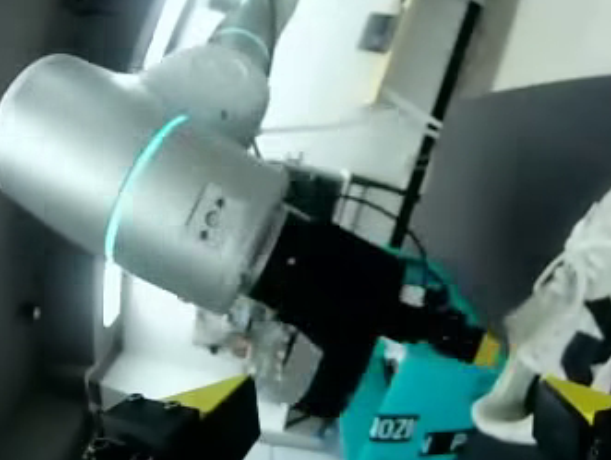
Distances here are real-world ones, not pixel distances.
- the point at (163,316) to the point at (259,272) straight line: 3.80 metres.
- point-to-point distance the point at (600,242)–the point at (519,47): 2.46 metres.
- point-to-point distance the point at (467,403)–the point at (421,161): 2.94 metres.
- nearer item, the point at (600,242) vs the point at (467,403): The point at (600,242).
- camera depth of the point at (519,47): 2.06 metres.
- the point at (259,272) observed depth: 0.21 metres.
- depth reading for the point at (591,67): 1.33 metres.
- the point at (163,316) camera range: 3.64 metres.
